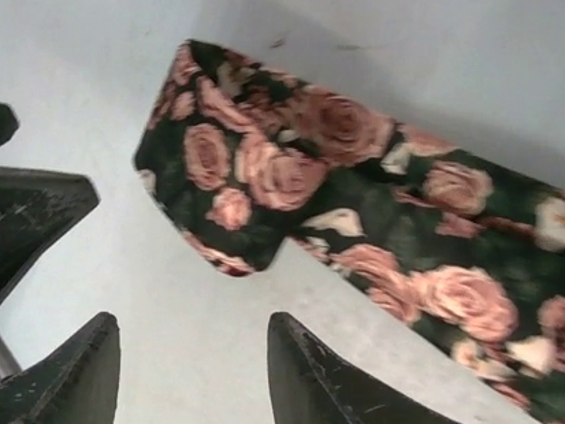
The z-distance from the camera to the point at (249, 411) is 252 mm.
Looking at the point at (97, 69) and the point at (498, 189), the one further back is the point at (97, 69).
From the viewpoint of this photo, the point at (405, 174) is 209 mm away.
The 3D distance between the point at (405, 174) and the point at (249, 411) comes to 121 mm.
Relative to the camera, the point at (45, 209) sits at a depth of 188 mm.
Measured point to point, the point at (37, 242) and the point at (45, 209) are 12 mm apart.
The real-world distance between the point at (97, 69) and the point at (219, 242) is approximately 149 mm.
